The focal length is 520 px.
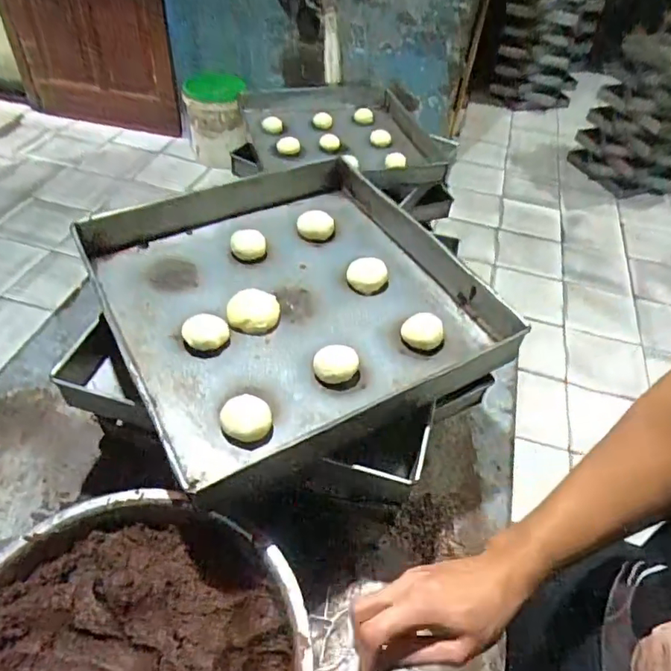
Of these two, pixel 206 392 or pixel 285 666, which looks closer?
pixel 285 666

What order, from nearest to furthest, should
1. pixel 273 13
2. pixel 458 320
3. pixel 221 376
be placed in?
pixel 221 376 → pixel 458 320 → pixel 273 13

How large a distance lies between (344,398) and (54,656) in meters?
0.385

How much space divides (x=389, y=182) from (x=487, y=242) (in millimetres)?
1617

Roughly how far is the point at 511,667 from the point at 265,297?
0.535m

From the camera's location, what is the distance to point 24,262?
2.397m

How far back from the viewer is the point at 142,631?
497 millimetres

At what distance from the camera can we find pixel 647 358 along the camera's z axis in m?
2.188

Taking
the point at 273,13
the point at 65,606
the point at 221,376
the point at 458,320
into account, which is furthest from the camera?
the point at 273,13

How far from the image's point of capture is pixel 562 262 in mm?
2726

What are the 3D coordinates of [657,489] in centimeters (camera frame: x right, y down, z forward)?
(25.0, 12.0, 40.6)

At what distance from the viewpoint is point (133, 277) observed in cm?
73.4

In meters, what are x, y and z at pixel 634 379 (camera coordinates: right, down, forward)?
(1.192, 0.174, 2.073)

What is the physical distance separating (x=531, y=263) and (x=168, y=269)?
2.240m

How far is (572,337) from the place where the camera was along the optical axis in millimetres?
2229

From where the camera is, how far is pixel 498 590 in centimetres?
43.2

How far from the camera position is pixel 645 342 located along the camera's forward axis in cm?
225.5

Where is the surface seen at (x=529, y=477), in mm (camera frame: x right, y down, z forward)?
(649, 475, 1740)

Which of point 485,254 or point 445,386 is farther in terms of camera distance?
point 485,254

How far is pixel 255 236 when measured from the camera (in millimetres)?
790

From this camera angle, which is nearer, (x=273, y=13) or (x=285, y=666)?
(x=285, y=666)

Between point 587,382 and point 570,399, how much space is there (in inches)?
5.28

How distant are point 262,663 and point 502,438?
47.7cm
